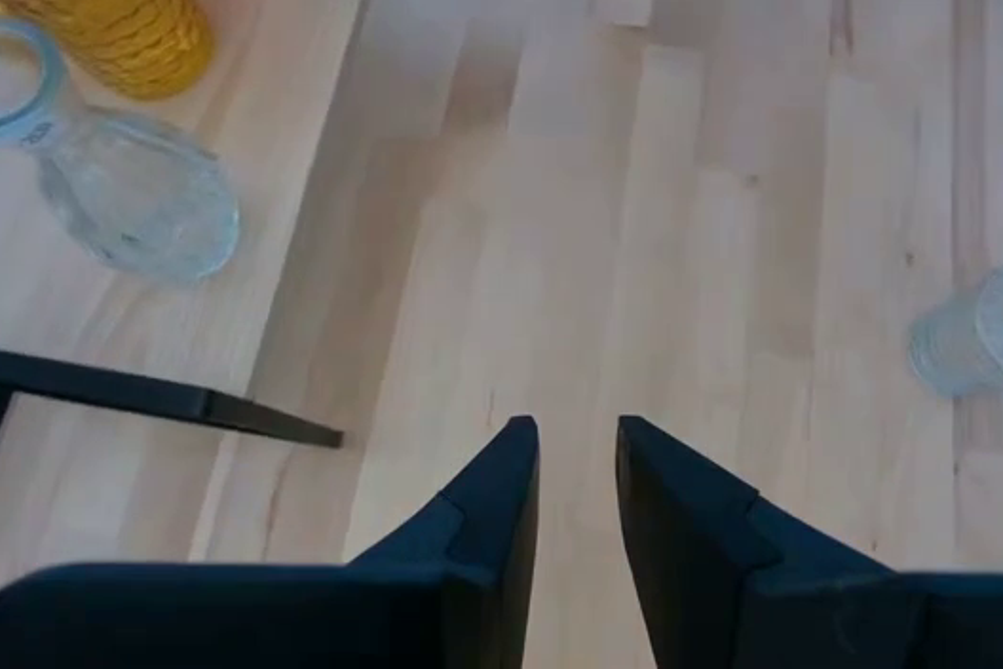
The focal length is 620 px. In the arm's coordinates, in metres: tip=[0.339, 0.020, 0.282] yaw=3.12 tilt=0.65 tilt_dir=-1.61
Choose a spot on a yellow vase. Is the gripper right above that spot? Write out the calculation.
Yellow vase: pixel (133, 29)
Spot straight below the gripper: (531, 501)
Error right in the picture ≈ -0.167 m
Error up in the picture ≈ 0.181 m
Picture right, in the arm's axes = (cos(yaw), sin(yaw)) = (cos(3.12), sin(3.12)) = (-1.000, 0.022)
Picture up, in the arm's axes = (-sin(yaw), cos(yaw)) = (-0.022, -1.000)
Move = error right × picture right + error up × picture up = -0.167 × (-1.000, 0.022) + 0.181 × (-0.022, -1.000) = (0.163, -0.185) m
Goal = tip + move = (0.339, 0.020) + (0.163, -0.185) = (0.502, -0.165) m
Length of the move = √(0.163² + (-0.185)²) = 0.247 m
Lined up (within 0.02 m)? 0.247 ≥ 0.02, so no
